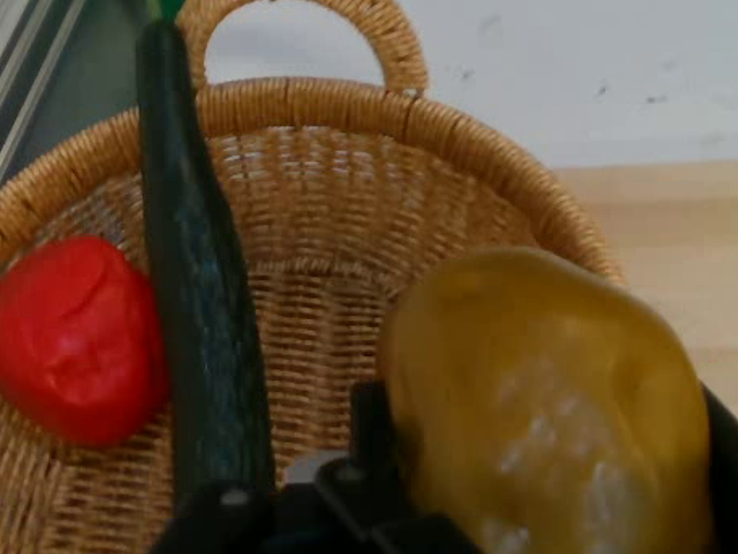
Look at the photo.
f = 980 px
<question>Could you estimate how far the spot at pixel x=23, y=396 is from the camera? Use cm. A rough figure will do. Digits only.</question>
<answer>35</answer>
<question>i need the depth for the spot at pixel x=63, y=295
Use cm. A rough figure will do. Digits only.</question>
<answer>35</answer>
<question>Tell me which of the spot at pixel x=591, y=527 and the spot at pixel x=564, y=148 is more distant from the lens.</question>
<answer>spot at pixel x=564, y=148</answer>
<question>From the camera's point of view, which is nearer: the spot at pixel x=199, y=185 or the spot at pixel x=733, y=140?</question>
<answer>spot at pixel x=199, y=185</answer>
